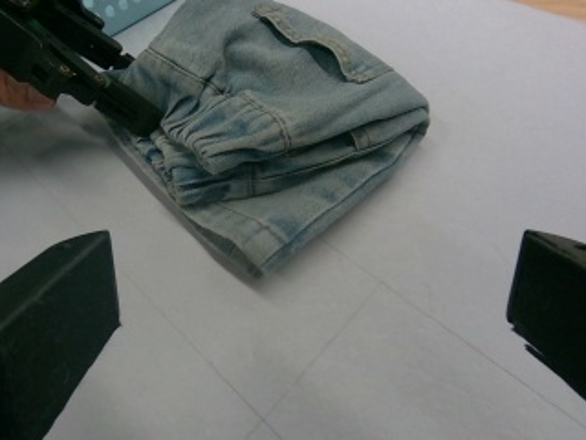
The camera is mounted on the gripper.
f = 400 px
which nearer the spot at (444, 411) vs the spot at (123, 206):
spot at (444, 411)
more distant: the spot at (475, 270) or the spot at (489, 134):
spot at (489, 134)
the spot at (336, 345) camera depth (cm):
20.2
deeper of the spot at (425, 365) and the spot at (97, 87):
spot at (97, 87)
